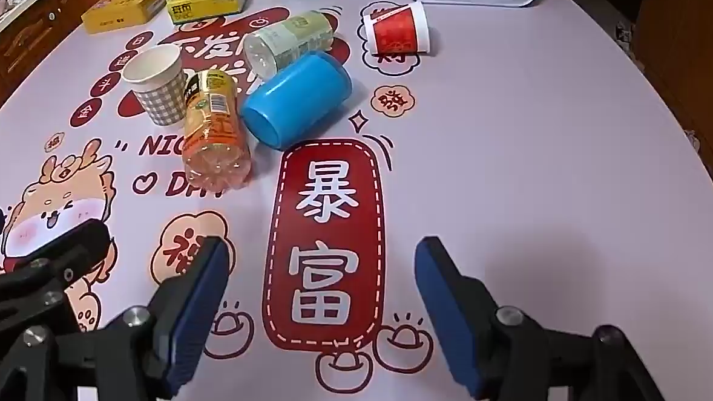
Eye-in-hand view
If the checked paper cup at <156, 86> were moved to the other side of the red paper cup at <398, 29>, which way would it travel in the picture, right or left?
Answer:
right
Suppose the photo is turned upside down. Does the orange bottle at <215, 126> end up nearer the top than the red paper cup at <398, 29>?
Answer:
yes
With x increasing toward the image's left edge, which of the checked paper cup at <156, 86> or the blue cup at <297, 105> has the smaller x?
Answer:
the blue cup
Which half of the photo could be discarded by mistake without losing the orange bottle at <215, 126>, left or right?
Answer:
right
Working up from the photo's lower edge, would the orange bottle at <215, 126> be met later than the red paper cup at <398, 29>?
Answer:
no
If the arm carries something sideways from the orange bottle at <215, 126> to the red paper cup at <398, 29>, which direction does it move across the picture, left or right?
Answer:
right
